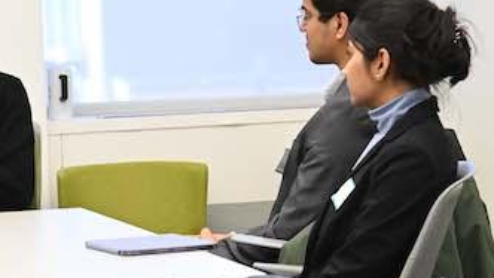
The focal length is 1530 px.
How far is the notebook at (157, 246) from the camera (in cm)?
362.3
